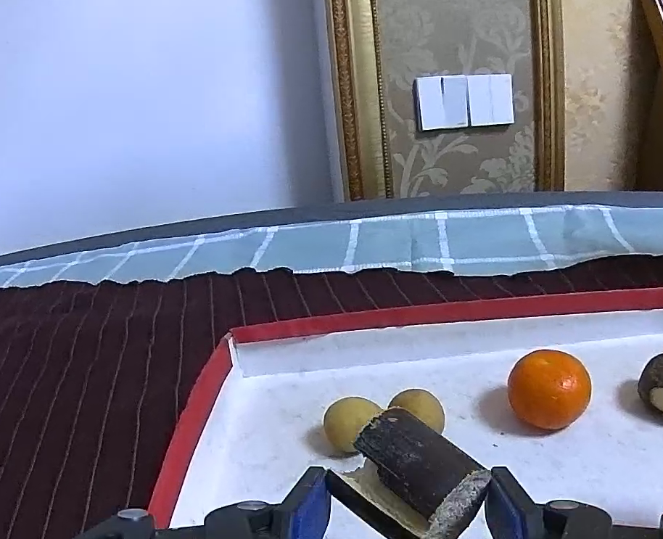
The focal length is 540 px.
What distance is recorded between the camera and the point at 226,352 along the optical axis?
31.3 cm

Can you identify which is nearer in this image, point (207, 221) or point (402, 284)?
point (402, 284)

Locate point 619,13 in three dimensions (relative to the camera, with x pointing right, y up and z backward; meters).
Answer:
(0.555, 0.547, -0.908)

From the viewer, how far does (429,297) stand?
405 millimetres

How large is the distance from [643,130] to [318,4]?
711mm

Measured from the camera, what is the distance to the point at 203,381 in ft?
0.92

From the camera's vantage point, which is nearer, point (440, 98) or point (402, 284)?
point (402, 284)

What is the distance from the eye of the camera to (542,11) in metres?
0.83

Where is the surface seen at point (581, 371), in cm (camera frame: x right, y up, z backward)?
(12.3, -4.9, -24.6)

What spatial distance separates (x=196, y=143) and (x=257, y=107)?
11.9cm

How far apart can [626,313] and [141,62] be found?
2.722ft

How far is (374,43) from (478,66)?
0.616 feet

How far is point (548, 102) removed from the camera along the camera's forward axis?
2.922 ft

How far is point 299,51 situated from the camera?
881mm

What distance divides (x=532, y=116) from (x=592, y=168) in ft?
0.71

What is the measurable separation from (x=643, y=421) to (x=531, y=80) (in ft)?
2.57

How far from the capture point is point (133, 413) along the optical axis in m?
0.32

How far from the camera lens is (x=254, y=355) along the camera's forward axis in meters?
0.33

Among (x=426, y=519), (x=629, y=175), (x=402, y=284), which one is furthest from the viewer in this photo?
(x=629, y=175)

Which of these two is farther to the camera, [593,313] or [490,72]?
[490,72]

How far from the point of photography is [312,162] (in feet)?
3.13

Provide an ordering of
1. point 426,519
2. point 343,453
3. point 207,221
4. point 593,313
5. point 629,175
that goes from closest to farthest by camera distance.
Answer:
point 426,519, point 343,453, point 593,313, point 207,221, point 629,175

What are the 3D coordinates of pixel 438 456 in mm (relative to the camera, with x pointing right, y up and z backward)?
(27, -47, -129)
